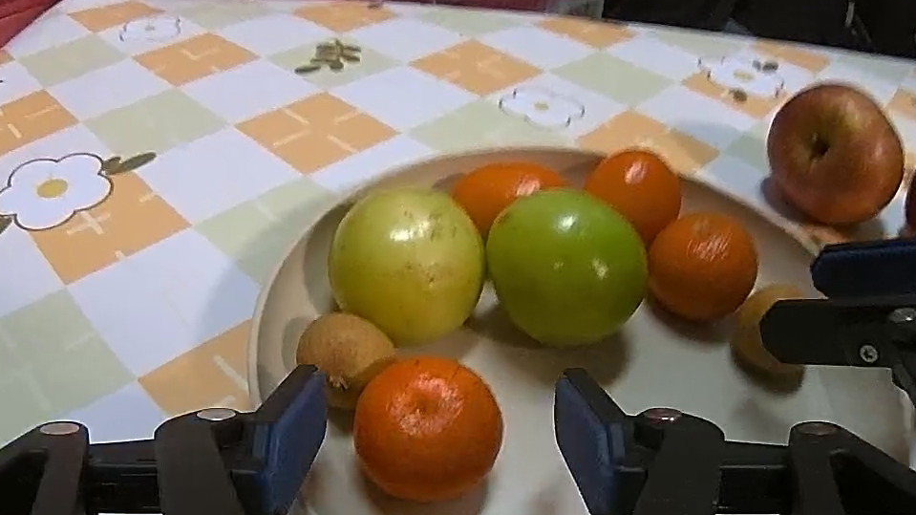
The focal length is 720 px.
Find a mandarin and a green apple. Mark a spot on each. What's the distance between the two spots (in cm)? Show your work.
Mandarin: at (428, 429), depth ≈ 15.8 cm
Green apple: at (566, 267), depth ≈ 19.2 cm
Offset in the image plane ≈ 5.1 cm
Depth offset = 19.2 - 15.8 = 3.4 cm
Distance = √(offset in the image plane² + depth offset²) = √(5.1² + 3.4²) = 6.1 cm
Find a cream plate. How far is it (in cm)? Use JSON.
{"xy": [280, 295], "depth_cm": 19.9}
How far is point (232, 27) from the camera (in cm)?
41.5
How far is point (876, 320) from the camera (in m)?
0.151
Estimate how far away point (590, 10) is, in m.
1.352
